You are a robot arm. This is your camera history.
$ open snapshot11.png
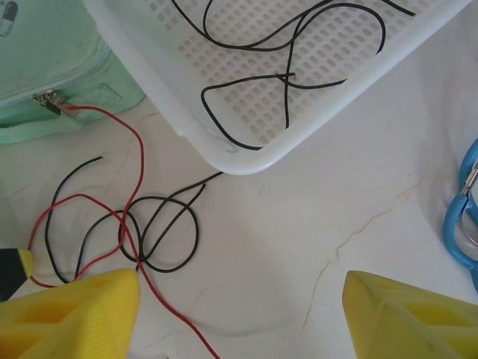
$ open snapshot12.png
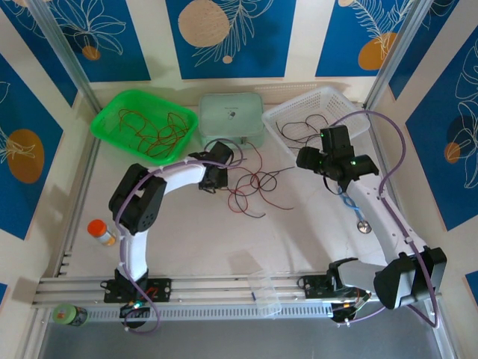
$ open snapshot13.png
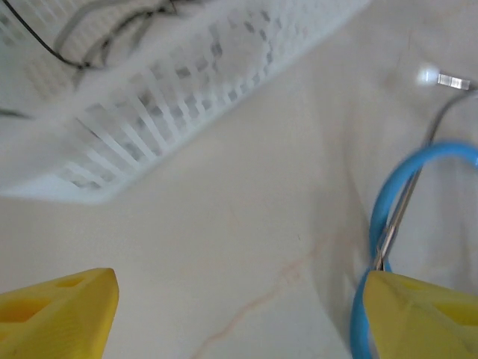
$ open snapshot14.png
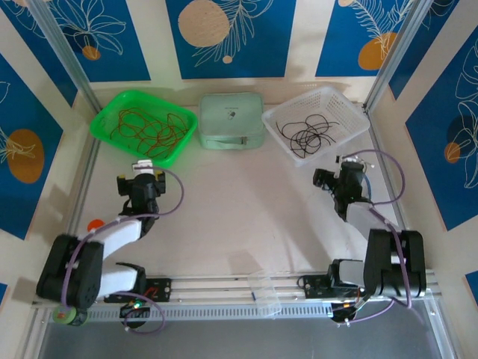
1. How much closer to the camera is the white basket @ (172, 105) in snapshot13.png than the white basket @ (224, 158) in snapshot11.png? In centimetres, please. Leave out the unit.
5.6
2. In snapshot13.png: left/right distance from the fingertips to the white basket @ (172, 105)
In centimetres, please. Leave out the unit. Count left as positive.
3.6
